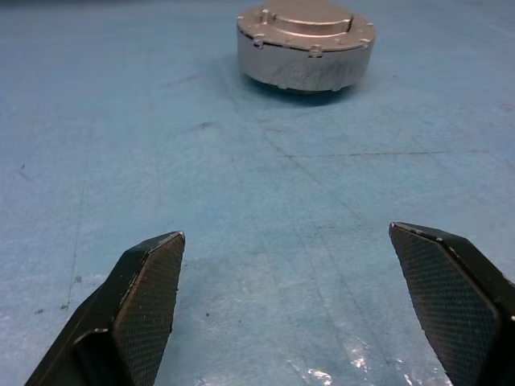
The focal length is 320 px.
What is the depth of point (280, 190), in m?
0.168
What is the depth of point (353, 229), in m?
0.153
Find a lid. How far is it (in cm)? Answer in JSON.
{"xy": [308, 18], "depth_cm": 20.1}
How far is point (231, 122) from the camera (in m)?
0.202
